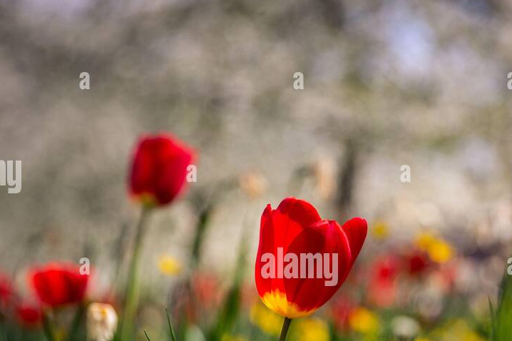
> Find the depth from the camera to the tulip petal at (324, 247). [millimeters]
That's 405 mm.
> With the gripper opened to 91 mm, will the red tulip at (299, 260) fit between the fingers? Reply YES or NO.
YES
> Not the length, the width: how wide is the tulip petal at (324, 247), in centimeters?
Just about 3.0 cm.
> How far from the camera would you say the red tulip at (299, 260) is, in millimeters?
I'd estimate 406 mm.
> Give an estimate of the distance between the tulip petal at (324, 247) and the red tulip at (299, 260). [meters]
~0.013 m
